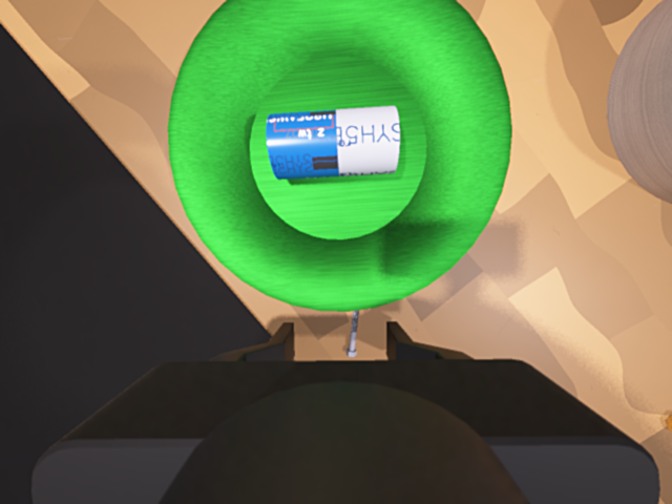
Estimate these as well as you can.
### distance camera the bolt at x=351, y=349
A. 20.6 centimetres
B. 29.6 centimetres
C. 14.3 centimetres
C

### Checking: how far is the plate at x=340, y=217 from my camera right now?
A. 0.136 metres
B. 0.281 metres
A

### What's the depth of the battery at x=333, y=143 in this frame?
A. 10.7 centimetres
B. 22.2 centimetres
A

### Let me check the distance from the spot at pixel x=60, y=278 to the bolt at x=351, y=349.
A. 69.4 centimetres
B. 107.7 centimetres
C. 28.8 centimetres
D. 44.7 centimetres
D

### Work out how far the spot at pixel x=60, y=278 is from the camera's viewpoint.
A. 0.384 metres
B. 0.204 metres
A

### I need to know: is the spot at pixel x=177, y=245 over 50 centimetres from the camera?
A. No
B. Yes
B

